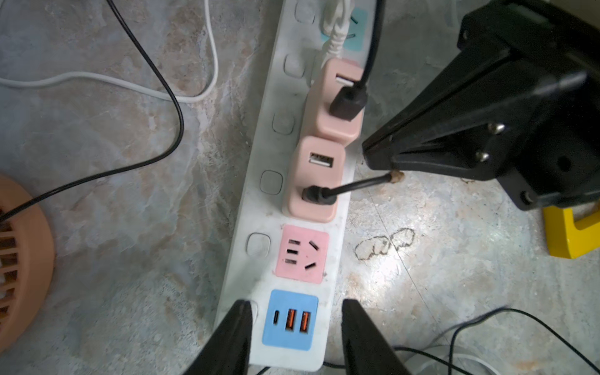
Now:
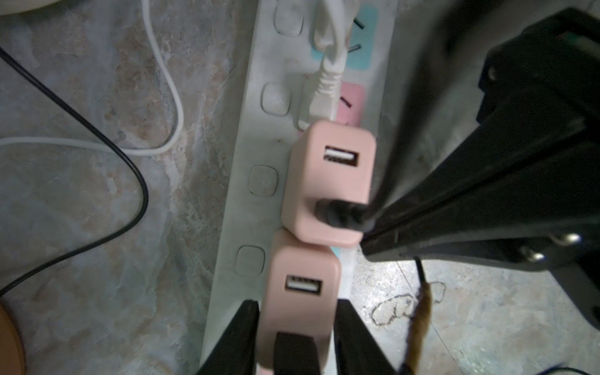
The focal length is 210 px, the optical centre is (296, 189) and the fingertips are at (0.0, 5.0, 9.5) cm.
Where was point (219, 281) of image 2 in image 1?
[246, 196]
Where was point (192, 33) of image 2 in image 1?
[228, 17]
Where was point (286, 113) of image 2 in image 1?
[302, 76]
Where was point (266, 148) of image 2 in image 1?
[286, 99]
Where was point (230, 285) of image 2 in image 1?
[255, 199]
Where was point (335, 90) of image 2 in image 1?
[340, 51]
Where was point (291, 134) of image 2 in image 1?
[305, 90]
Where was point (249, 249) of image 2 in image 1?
[271, 173]
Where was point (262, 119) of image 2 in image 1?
[284, 78]
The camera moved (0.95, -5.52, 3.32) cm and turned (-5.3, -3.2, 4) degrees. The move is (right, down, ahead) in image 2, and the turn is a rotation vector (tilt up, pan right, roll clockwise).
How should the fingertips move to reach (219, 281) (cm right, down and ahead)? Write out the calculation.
Match in image 1: (246, 196)
Lens distortion: small
Corrected for the turn = (246, 196) rotated by (5.3, 3.2, -4) degrees = (258, 180)
Parallax in y = 180 − 281 = -101 px
Pixels from centre = 180 − 189 = -9 px
Depth = (focal length × move down − pixels from centre × move ahead) ÷ parallax = (210 × (-5.52) − (-9) × 3.32) ÷ (-101) = (-1159.2 − (-29.88)) ÷ (-101) = -1129.32 ÷ (-101) = 11.2 cm
Right of the camera ≈ -4.1 cm
Down from the camera ≈ 4.6 cm
From the fingertips = (right, down, depth) − fingertips = (-4.1, 4.6, 11.2) − (0.0, 5.0, 9.5) = (-4.1, -0.4, 1.7) cm
Would closing now pinch that exact spot? no
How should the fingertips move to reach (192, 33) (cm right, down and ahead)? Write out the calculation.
Match in image 1: (228, 17)
Lens distortion: small, but non-square pixels can throw off triangulation
Depth ≈ 13.7 cm
Right of the camera ≈ -6.8 cm
Down from the camera ≈ -9.6 cm
From the fingertips = (right, down, depth) − fingertips = (-6.8, -9.6, 13.7) − (0.0, 5.0, 9.5) = (-6.8, -14.6, 4.2) cm
Would closing now pinch that exact spot? no
